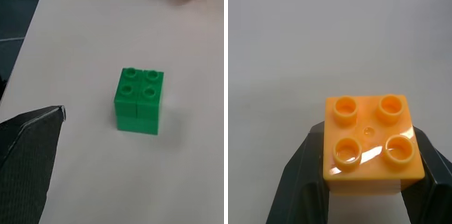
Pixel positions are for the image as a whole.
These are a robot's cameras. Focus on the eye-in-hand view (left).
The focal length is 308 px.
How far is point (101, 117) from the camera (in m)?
0.228
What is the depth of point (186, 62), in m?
0.264
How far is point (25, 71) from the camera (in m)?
0.257
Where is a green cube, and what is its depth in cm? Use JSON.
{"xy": [138, 99], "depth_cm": 19.4}
